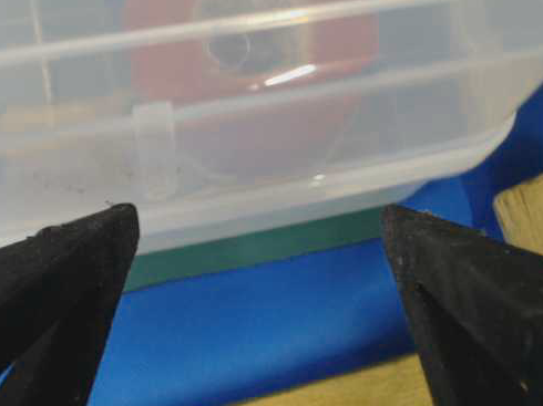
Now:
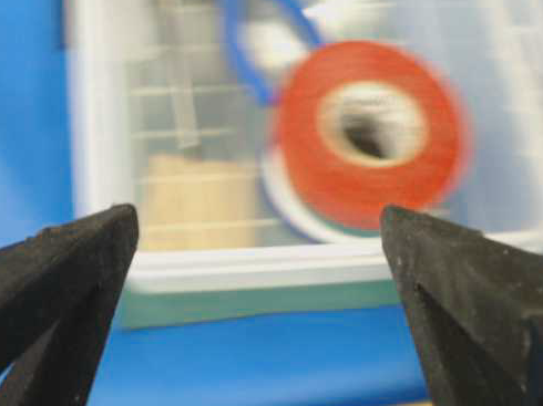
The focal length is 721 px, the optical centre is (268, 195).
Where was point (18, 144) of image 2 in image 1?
out of view
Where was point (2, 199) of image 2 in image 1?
out of view
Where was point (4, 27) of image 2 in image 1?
out of view
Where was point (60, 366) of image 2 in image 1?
on the gripper
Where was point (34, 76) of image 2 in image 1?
out of view
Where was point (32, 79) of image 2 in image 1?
out of view
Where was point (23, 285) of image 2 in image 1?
on the gripper
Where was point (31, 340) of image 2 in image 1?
on the gripper
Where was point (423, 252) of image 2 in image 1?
on the gripper
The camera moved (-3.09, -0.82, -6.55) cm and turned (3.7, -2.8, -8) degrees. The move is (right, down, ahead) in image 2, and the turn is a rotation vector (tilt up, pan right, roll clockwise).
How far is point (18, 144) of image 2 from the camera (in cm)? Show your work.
Match in image 1: out of view, so can't triangulate
Depth ~ 35.1 cm
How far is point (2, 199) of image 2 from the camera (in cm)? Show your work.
Match in image 1: out of view, so can't triangulate
Depth ~ 34.0 cm
